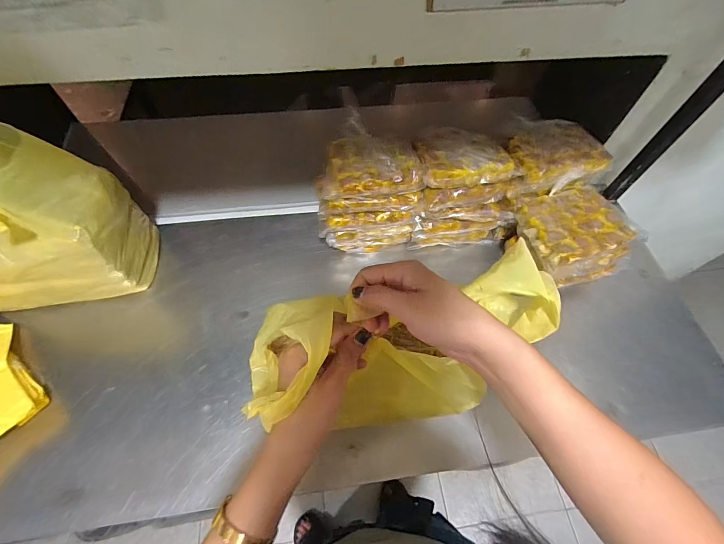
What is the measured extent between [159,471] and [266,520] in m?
0.313

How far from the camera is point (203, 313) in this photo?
0.587 metres

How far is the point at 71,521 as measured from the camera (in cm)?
42.2

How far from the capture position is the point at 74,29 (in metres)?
0.403

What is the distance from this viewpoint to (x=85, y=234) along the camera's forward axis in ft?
1.474

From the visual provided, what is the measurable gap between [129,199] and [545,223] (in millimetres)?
664

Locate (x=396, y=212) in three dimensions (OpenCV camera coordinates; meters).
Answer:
(0.058, -0.099, 0.570)

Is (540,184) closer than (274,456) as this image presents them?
No

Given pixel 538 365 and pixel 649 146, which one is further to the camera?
pixel 649 146

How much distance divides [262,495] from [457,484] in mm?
1114

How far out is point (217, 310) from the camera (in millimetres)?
589

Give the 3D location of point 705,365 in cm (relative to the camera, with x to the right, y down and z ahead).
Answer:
(54.2, 14.8, 53.9)

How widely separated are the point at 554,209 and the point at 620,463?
418mm

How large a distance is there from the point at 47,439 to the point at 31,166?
0.367 m

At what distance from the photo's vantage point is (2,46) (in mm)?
406

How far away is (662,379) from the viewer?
0.544 metres

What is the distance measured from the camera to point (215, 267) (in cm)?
61.5

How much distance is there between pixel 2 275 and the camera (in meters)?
0.450

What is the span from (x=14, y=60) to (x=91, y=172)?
146 millimetres

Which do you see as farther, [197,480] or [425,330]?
[197,480]

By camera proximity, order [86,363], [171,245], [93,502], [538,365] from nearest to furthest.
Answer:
[538,365] → [93,502] → [86,363] → [171,245]

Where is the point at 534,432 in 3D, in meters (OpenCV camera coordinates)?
(0.130, 0.121, 0.256)

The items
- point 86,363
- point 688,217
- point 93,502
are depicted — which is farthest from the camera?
point 688,217
